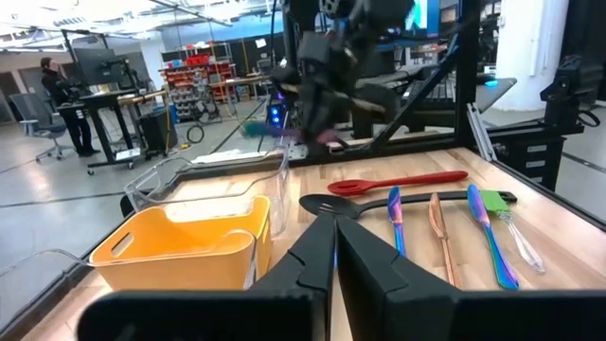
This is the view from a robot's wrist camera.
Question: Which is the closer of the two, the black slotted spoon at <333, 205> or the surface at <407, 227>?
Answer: The closer one is the surface at <407, 227>.

